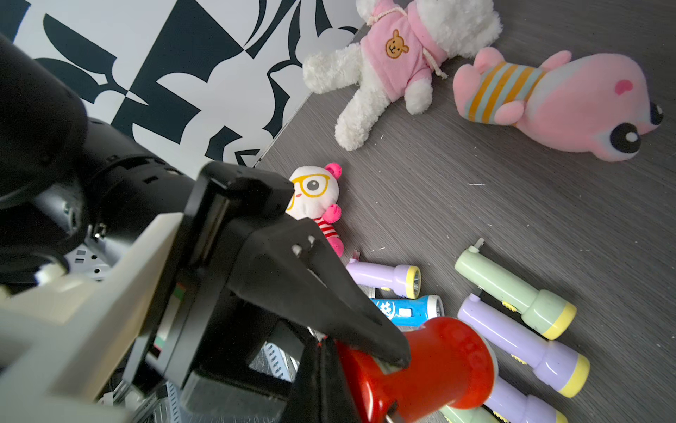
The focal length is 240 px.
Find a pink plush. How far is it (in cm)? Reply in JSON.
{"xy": [578, 104], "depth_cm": 25.0}
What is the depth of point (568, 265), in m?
0.293
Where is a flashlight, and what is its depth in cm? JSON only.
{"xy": [548, 313], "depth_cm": 26.3}
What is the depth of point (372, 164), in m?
0.469
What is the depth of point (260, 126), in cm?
67.2
